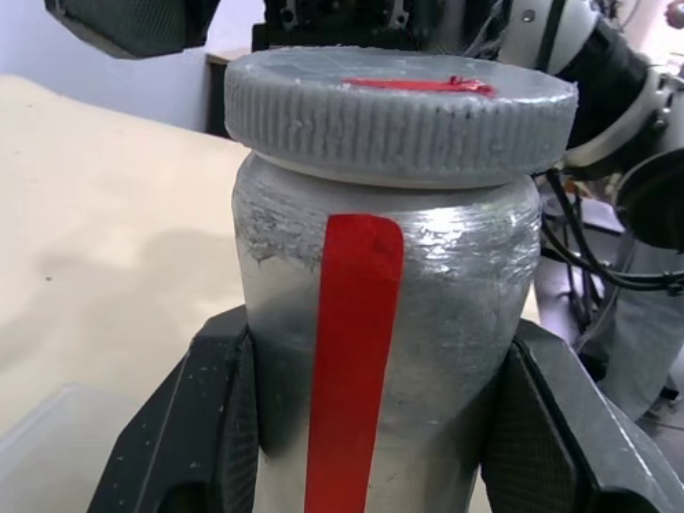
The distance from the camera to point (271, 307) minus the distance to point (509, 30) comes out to -16.5 centimeters.
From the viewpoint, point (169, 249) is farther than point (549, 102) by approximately 36.2 centimeters.
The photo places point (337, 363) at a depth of 6.9 centimeters.
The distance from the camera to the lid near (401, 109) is 6.0 centimeters.
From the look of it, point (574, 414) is 6.4 centimeters from the camera.
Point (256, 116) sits 6.5 centimeters from the camera.
